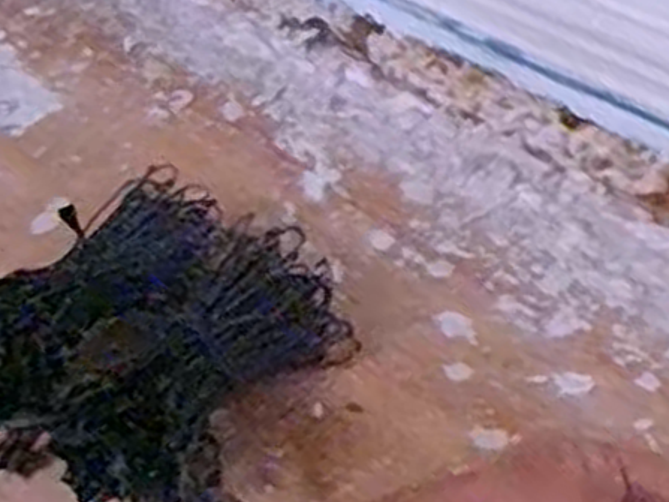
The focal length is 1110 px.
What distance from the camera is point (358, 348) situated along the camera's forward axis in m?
0.527

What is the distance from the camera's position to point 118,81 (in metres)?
0.672

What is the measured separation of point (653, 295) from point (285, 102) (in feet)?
0.784

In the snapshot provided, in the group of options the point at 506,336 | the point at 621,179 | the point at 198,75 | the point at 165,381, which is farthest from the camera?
the point at 198,75

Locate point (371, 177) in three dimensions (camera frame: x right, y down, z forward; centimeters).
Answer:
(2.1, -4.1, 61.6)

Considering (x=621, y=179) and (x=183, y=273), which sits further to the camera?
(x=621, y=179)

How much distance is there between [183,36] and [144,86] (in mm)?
51

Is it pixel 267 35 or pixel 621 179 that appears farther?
pixel 267 35

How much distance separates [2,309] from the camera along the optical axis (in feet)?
1.605

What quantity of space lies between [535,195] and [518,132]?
44 mm

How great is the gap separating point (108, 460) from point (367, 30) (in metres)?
0.325

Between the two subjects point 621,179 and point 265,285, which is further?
point 621,179

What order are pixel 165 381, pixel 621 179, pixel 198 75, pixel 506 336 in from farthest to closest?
1. pixel 198 75
2. pixel 621 179
3. pixel 506 336
4. pixel 165 381

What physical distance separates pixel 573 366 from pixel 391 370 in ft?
0.284

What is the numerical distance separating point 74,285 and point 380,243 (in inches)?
6.52

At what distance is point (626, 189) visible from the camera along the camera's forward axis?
60.1 cm

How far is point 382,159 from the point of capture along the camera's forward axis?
0.625m

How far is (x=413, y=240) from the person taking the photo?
0.585 m

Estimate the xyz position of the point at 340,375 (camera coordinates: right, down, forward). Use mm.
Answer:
(3, 58, 519)

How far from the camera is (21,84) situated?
0.668 metres

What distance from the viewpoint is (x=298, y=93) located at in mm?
662

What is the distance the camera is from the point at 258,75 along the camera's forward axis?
2.211 feet

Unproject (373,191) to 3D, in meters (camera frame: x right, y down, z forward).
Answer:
(0.021, -0.033, 0.609)
